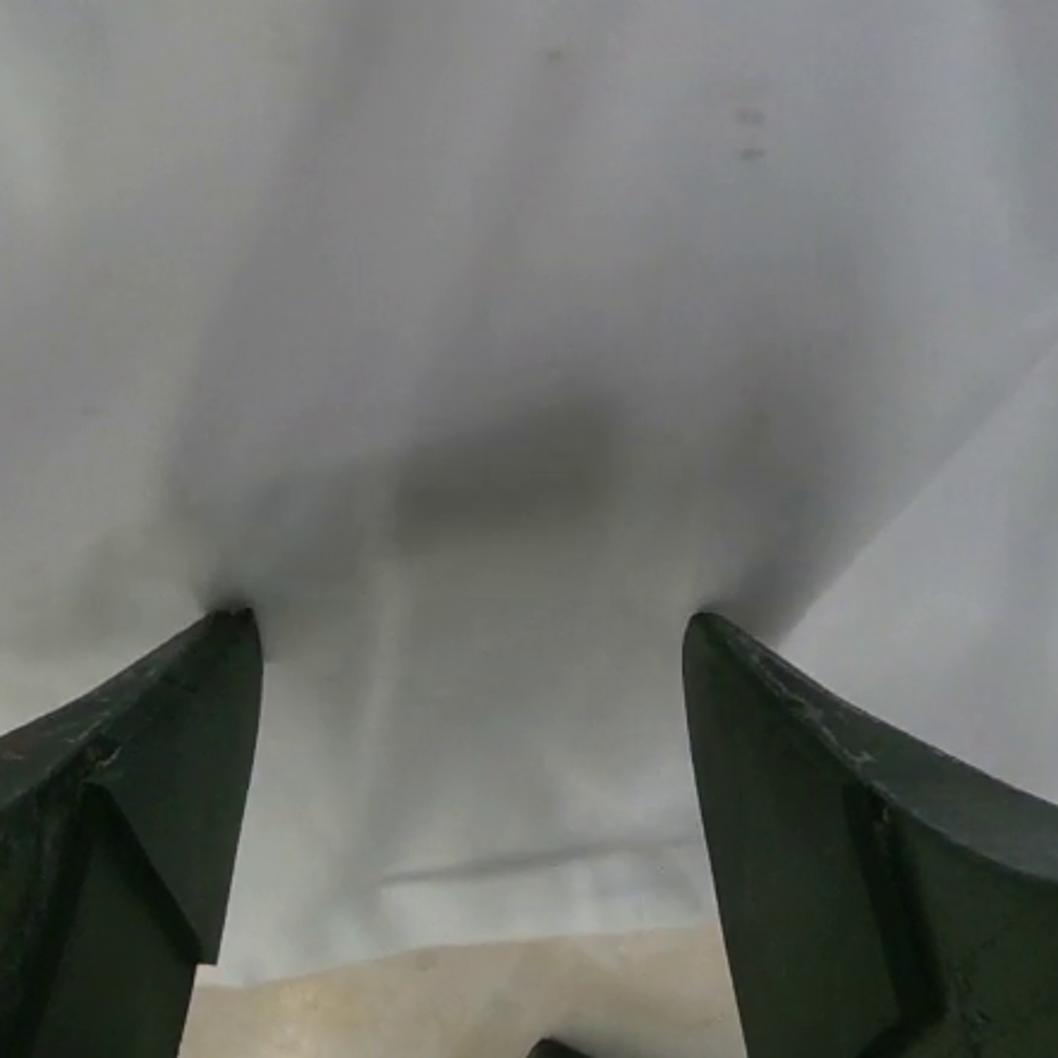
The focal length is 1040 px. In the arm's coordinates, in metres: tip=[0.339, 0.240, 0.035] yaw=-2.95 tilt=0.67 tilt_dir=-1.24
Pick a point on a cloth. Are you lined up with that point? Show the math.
Cloth: pixel (487, 281)
Going straight down, the gripper lands at: (476, 600)
Error right in the image ≈ 0.001 m
Error up in the image ≈ 0.050 m
Image right, in the arm's axes = (cos(yaw), sin(yaw)) = (cos(-2.95), sin(-2.95)) = (-0.982, -0.190)
Image up, in the arm's axes = (-sin(yaw), cos(yaw)) = (0.190, -0.982)
Move = error right × image right + error up × image up = 0.001 × (-0.982, -0.190) + 0.050 × (0.190, -0.982) = (0.009, -0.049) m
Target = tip + move = (0.339, 0.240) + (0.009, -0.049) = (0.348, 0.191) m
Distance to move = √(0.009² + (-0.049)²) = 0.050 m
Lined up (within 0.02 m)? 0.050 ≥ 0.02, so no
